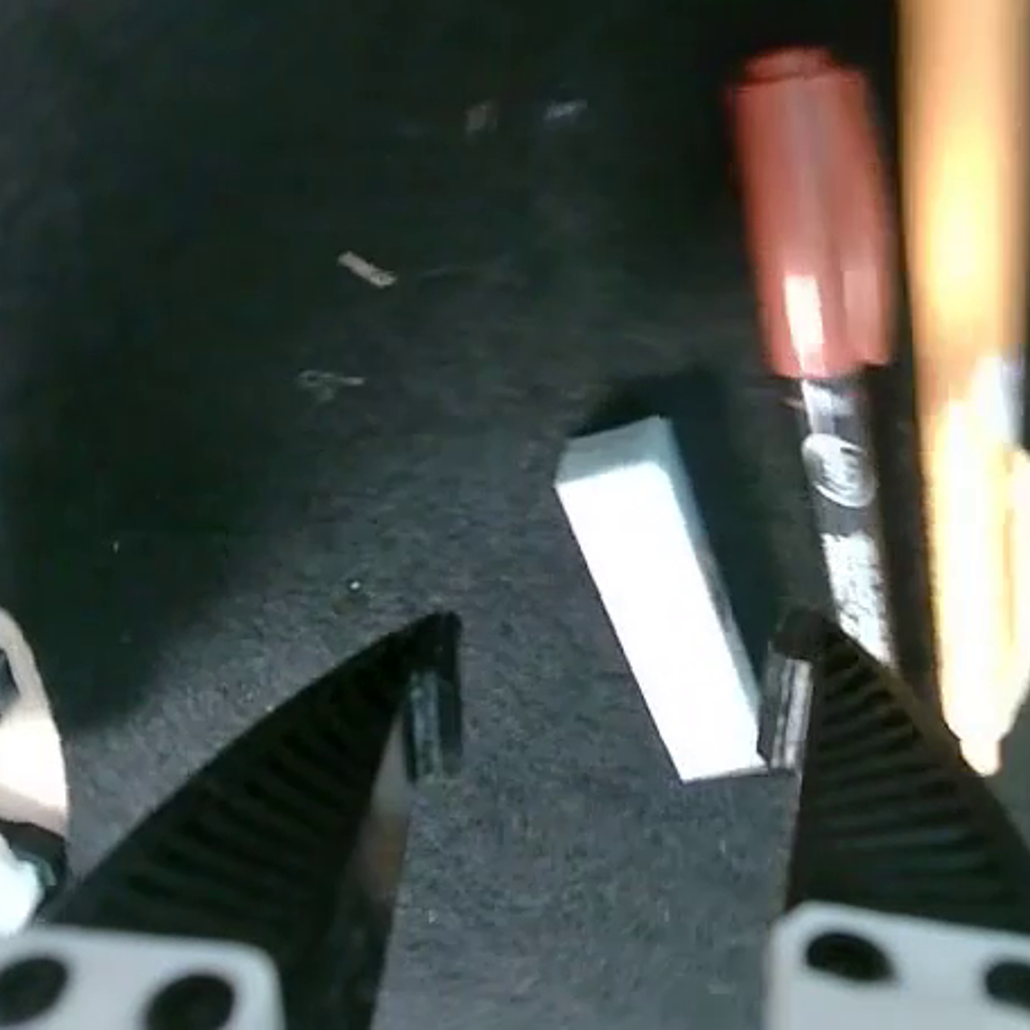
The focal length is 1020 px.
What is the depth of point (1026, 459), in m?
0.155
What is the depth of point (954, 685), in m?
0.173
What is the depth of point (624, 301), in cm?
15.3
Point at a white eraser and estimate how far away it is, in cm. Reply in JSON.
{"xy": [622, 482], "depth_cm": 15.8}
